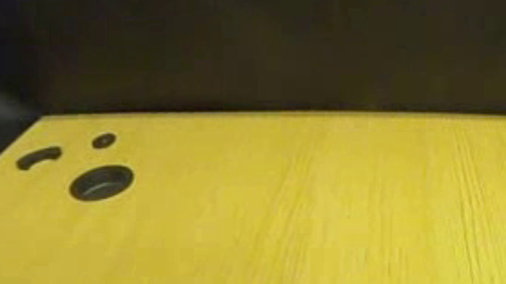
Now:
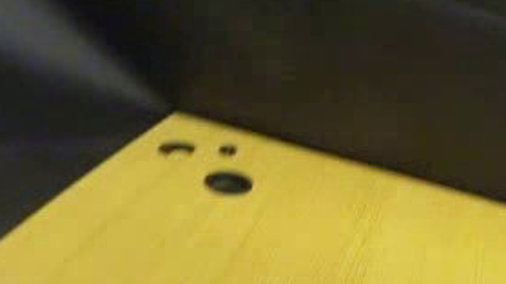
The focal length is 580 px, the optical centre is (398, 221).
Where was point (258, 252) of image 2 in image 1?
[148, 254]
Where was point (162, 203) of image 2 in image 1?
[22, 225]
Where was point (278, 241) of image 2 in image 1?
[173, 235]
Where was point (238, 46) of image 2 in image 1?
[65, 2]
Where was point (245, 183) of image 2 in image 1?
[126, 175]
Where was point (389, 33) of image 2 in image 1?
out of view
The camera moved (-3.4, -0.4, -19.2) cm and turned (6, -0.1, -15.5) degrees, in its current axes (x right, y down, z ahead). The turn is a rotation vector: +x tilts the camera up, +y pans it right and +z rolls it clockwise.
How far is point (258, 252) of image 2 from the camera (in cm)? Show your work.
Match in image 1: (148, 254)
Lens distortion: too large to triangulate
Estimated depth ≈ 53.2 cm
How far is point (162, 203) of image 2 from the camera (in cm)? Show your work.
Match in image 1: (22, 225)
Lens distortion: too large to triangulate
Estimated depth ≈ 55.9 cm
